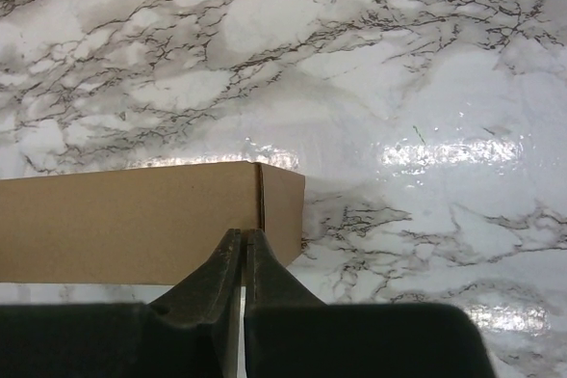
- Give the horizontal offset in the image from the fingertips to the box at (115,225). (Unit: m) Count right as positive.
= -0.059
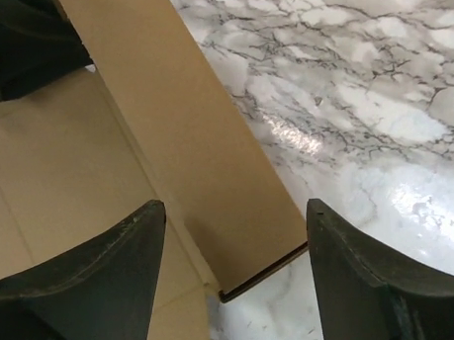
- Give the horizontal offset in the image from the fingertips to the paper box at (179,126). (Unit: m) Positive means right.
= -0.027
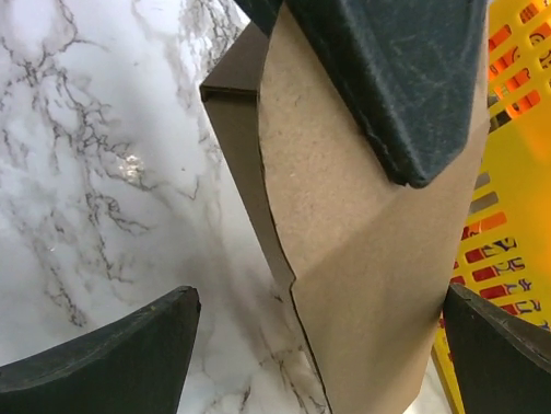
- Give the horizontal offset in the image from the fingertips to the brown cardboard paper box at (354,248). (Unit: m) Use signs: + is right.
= +0.009
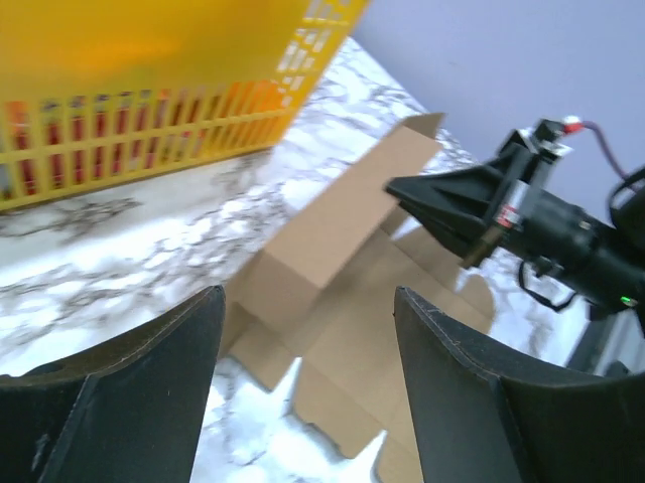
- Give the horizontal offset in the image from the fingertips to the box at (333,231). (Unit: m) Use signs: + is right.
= +0.012
